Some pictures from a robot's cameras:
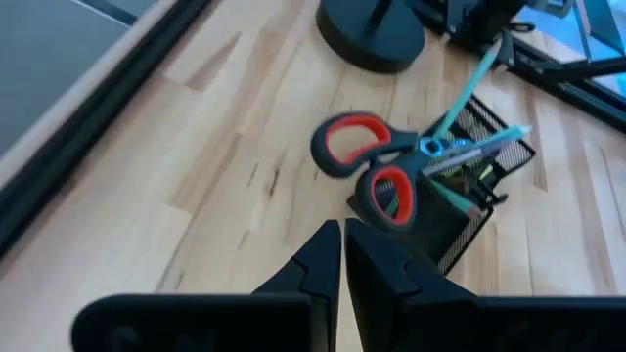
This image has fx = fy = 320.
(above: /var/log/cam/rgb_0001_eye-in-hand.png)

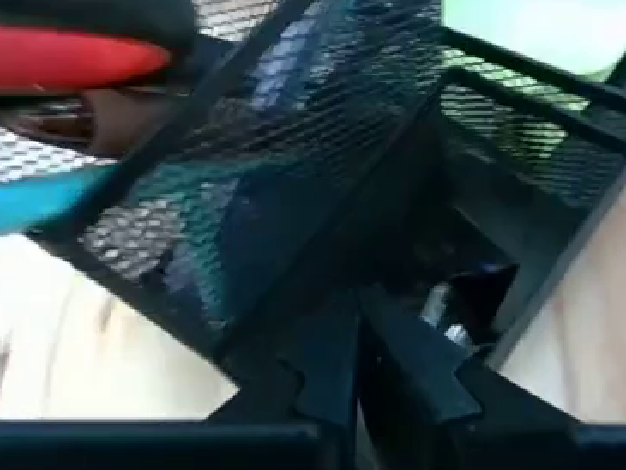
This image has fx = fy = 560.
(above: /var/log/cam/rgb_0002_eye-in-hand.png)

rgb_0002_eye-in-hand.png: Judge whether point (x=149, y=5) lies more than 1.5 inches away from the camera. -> yes
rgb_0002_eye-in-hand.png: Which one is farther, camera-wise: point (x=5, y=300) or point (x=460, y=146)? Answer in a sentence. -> Point (x=5, y=300) is the farther one.
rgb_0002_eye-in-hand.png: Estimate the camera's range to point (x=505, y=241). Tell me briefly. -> 5.9 inches or so.
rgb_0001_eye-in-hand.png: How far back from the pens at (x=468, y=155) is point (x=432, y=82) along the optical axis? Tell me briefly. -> 5.8 inches more distance.
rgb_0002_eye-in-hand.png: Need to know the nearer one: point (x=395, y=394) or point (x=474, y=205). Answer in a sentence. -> The nearer one is point (x=395, y=394).
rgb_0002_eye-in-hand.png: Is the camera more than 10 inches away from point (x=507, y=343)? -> no
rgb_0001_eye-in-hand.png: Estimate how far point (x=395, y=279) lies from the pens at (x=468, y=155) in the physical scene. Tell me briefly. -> Close to 10.0 inches.
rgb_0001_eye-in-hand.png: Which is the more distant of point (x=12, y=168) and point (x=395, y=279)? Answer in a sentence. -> My answer is point (x=12, y=168).
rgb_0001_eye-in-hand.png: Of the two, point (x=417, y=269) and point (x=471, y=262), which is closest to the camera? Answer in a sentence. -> Point (x=417, y=269) is the nearer one.
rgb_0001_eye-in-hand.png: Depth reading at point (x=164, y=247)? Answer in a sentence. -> Its depth is about 9.4 inches.
